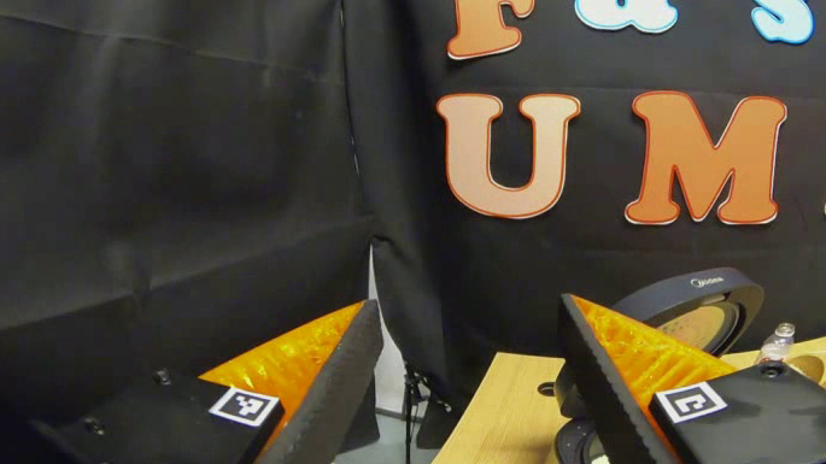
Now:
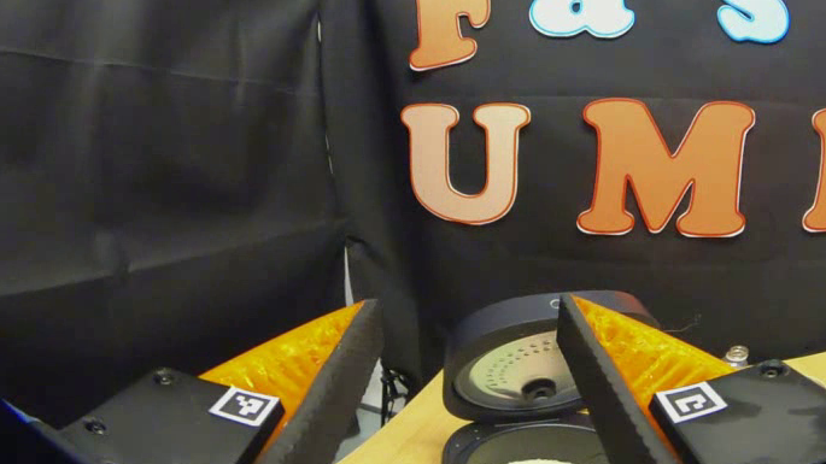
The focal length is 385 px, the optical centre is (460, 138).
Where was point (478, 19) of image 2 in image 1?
[522, 9]
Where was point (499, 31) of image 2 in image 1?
[543, 22]
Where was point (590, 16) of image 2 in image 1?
[635, 11]
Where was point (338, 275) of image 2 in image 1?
[363, 277]
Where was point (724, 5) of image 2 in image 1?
[757, 7]
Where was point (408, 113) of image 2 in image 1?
[445, 104]
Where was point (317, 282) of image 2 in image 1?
[345, 285]
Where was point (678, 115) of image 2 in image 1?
[719, 108]
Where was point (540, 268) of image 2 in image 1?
[584, 260]
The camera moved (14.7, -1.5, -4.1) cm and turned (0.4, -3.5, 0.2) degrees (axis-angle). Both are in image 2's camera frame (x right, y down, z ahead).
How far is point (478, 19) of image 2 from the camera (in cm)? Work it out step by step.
Same point in image 1: (522, 9)
Lens distortion: too large to triangulate
Depth by eye ≈ 87.2 cm
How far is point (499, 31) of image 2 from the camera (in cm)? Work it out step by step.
Same point in image 1: (543, 22)
Lens distortion: too large to triangulate
Depth by eye ≈ 85.3 cm
